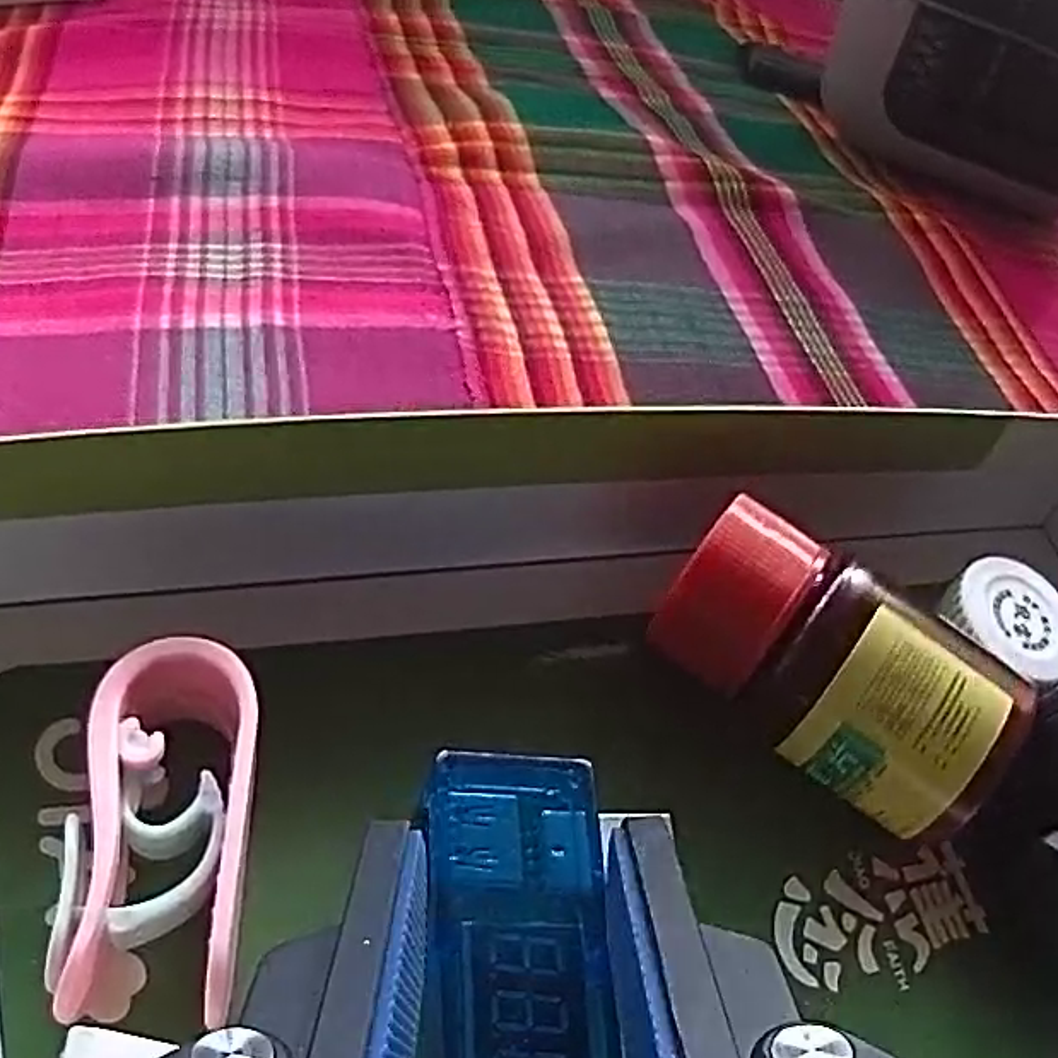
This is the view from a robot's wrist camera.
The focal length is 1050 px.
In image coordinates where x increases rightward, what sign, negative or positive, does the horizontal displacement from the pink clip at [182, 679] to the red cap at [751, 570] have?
positive
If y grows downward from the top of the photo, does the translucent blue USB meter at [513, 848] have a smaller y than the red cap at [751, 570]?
no
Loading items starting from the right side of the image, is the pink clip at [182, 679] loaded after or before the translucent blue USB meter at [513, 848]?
after
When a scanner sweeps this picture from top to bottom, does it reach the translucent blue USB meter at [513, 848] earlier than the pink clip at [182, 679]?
no
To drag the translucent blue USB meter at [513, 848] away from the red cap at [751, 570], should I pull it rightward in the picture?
no
